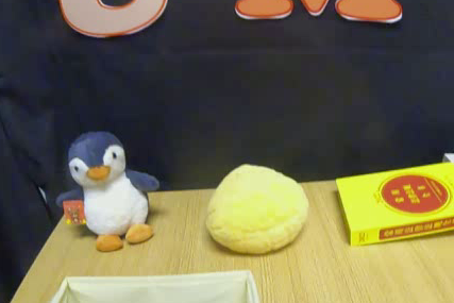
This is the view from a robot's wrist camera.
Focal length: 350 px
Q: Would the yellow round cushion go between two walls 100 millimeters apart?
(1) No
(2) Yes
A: 1
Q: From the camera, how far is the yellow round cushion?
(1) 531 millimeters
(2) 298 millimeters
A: 1
